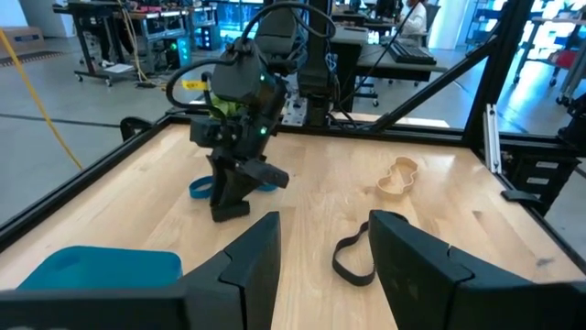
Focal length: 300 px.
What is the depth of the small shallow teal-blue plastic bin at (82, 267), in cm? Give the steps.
True span ≈ 12.5 cm
Edge pixels: (37, 268), (180, 268)
Span in the image = 180 - 37 = 143 px
Distance from the camera = focal length · true span / span in the image = 300 · 12.5 / 143 = 26.2 cm
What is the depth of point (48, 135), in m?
2.557
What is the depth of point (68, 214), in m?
0.420
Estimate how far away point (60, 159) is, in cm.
220.8
